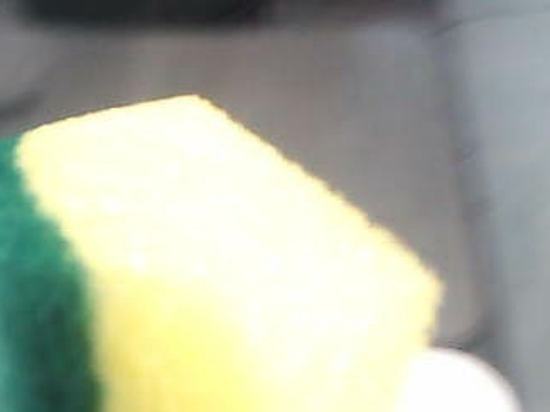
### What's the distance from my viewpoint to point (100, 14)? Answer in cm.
about 96.9 cm

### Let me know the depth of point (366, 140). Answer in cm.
about 78.2 cm

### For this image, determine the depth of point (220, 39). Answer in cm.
about 92.1 cm

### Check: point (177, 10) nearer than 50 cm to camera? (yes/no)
no

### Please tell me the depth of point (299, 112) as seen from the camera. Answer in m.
about 0.820 m

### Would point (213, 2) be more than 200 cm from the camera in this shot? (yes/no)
no

